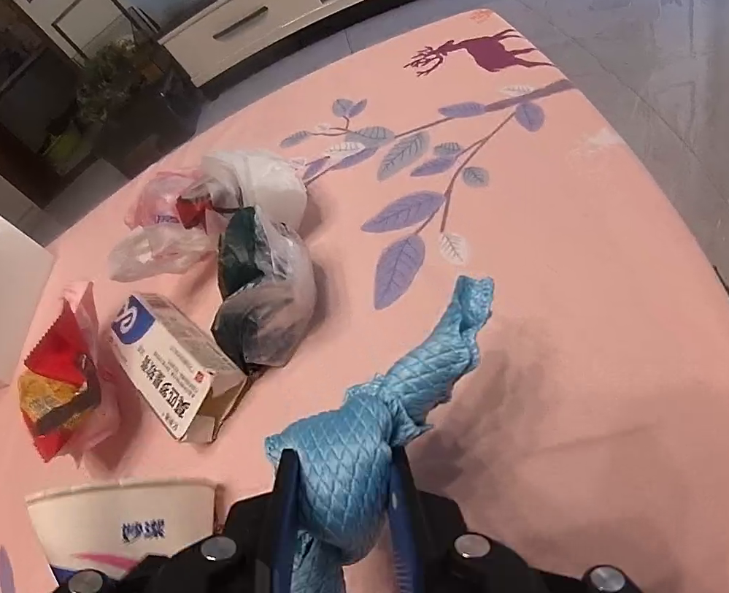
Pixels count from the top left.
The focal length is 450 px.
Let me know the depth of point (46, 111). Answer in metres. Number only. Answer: 2.518
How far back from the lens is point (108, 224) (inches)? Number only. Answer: 17.3
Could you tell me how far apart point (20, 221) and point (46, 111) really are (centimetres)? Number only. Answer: 92.7
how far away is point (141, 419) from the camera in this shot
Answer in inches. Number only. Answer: 9.9
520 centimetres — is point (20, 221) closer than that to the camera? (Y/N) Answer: Y
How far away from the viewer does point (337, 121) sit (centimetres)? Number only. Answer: 33.5
